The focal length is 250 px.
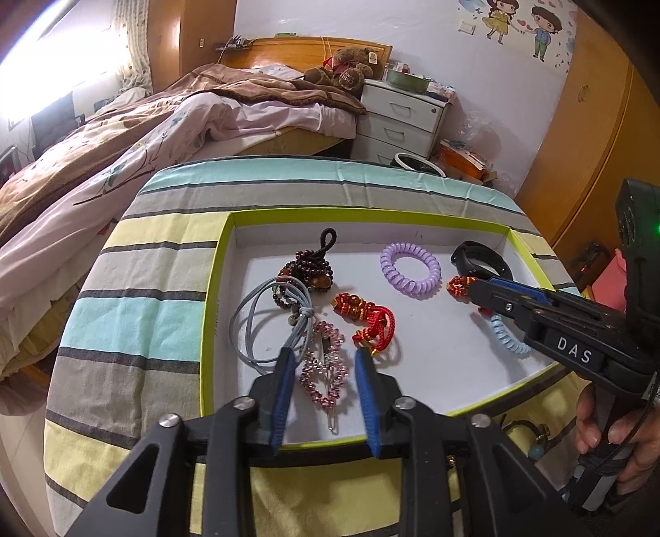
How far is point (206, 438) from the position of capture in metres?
0.063

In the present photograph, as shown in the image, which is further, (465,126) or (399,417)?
(465,126)

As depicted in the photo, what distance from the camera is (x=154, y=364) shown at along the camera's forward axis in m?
0.120

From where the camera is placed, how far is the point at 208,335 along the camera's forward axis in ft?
0.369

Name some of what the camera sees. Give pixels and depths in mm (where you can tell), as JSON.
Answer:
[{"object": "striped tablecloth", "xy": [136, 331], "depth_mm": 129}, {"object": "grey looped cord", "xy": [256, 318]}, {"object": "lilac spiral hair tie", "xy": [411, 269]}, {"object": "pink beaded hair clip", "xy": [324, 370], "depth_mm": 136}, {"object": "dark beaded tassel charm", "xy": [307, 269], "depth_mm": 158}]

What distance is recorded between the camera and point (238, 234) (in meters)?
0.179

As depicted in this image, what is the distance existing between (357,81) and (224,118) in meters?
0.727

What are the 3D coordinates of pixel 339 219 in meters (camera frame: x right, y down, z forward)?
(0.009, -0.053, 0.189)

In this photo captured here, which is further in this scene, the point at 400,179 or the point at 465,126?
the point at 465,126

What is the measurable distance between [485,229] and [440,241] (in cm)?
5.8

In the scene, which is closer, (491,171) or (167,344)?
(167,344)

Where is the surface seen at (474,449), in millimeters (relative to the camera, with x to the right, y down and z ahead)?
(42, 45, 52)

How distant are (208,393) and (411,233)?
0.193 metres

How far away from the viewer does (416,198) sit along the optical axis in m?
0.278

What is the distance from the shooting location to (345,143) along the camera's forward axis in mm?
1145

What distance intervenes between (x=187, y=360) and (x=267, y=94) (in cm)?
94.6

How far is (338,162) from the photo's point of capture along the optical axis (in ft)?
0.971

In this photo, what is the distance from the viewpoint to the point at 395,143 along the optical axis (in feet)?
3.478
